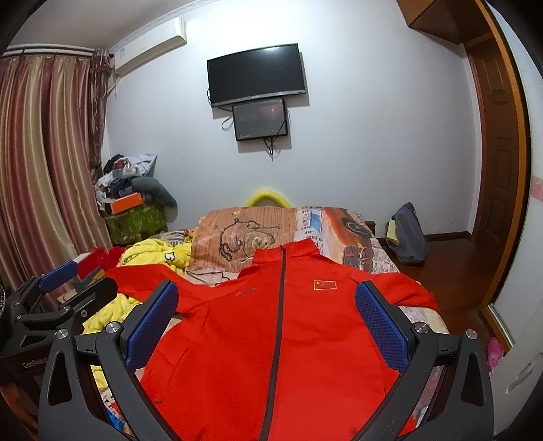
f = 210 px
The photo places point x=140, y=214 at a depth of 58 in.
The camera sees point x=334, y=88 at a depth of 48 in.
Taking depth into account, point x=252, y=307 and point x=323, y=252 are 13 in apart.
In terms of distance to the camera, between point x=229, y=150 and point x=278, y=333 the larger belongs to point x=229, y=150.
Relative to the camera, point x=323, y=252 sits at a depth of 27 in.
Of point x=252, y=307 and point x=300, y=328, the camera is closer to point x=300, y=328.
